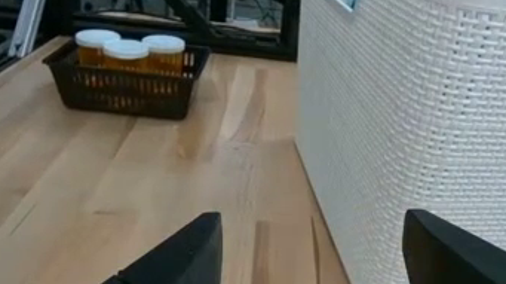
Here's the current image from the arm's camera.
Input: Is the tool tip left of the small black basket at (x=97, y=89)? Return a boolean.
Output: False
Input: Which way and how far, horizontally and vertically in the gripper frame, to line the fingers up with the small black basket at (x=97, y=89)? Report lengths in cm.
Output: Left by 19.2 cm, down by 5.0 cm.
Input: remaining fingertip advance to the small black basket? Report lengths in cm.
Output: 38.2 cm.
